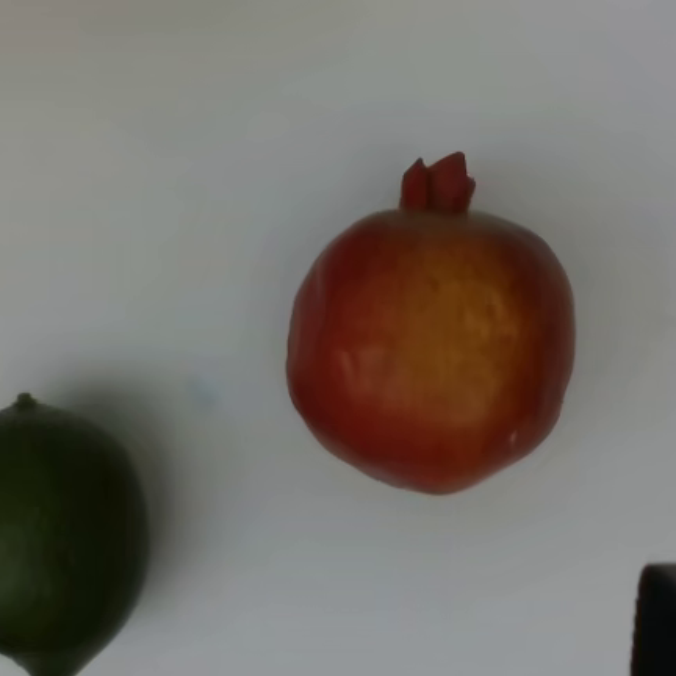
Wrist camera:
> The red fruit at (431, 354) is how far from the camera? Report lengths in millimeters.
230 millimeters
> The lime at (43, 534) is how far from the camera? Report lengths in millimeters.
257 millimeters
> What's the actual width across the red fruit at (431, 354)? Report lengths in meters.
0.080 meters
